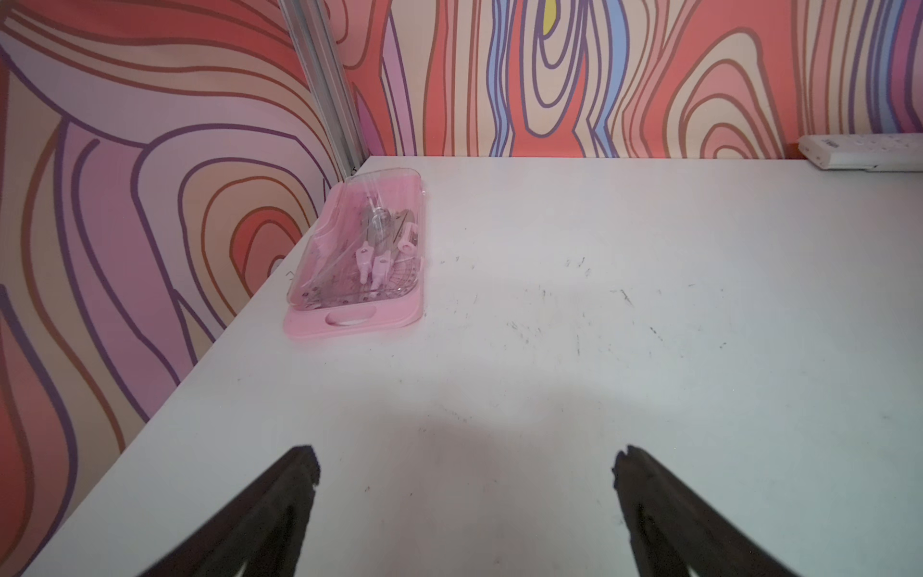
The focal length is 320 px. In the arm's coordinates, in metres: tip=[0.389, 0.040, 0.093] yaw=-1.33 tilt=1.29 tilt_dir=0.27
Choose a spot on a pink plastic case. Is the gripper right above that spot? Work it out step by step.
Pink plastic case: pixel (359, 255)
Going straight down, the gripper lands at: (482, 536)
Offset right in the image ≈ -0.095 m
Offset up in the image ≈ 0.183 m
Image right, in the arm's axes = (cos(yaw), sin(yaw)) = (cos(-1.33), sin(-1.33)) = (0.238, -0.971)
Image up, in the arm's axes = (-sin(yaw), cos(yaw)) = (0.971, 0.238)
Move = offset right * image right + offset up * image up = -0.095 * (0.238, -0.971) + 0.183 * (0.971, 0.238) = (0.155, 0.136) m
Target = tip + move = (0.389, 0.040) + (0.155, 0.136) = (0.544, 0.176) m
Length of the move = sqrt(0.155^2 + 0.136^2) = 0.206 m
Lined up (within 0.02 m)? 0.206 >= 0.02, so no
